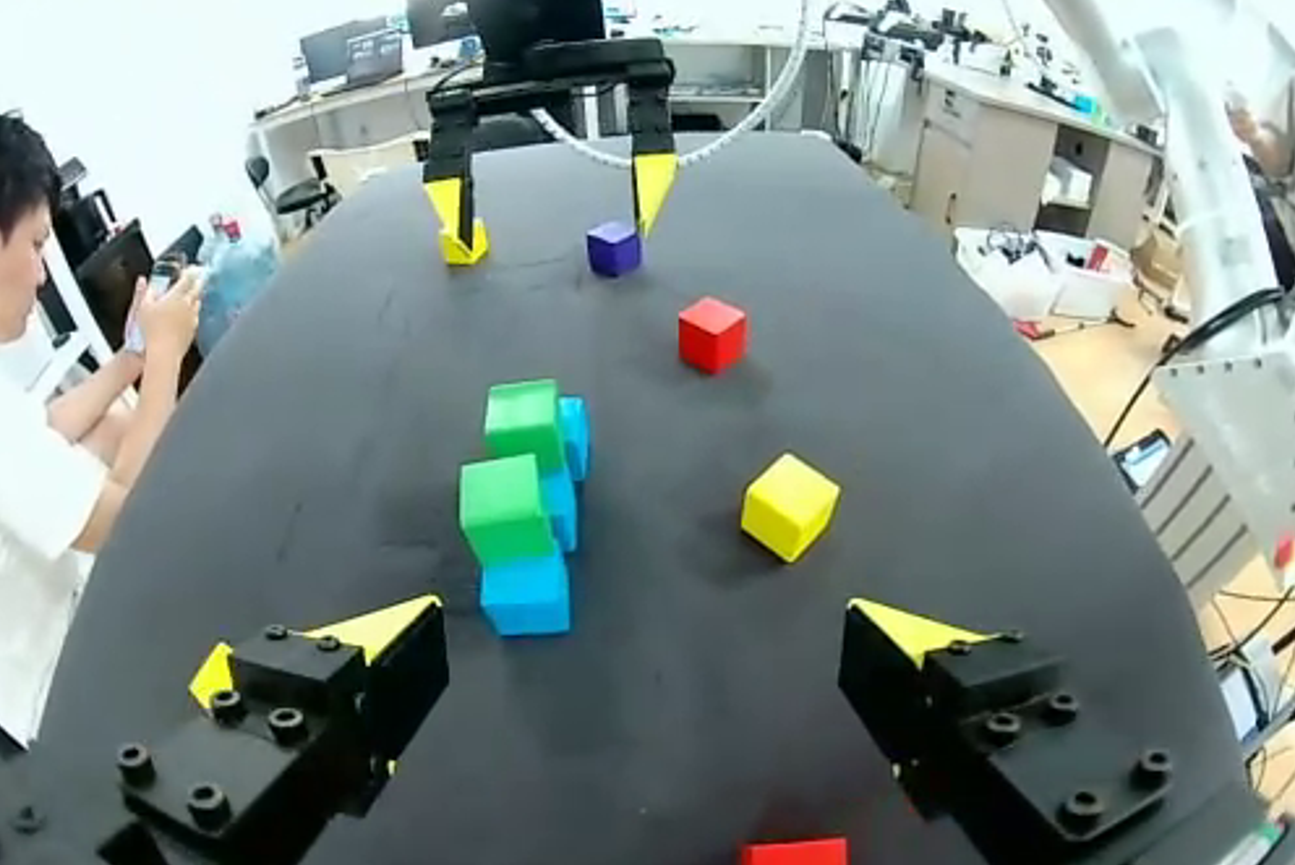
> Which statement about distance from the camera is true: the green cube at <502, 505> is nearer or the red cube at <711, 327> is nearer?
the green cube is nearer
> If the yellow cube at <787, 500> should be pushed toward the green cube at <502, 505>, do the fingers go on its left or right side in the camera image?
right
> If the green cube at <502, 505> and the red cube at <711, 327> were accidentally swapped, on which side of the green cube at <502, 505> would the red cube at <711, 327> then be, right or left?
left
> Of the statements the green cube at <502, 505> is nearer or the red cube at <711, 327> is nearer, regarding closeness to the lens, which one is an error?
the red cube is nearer
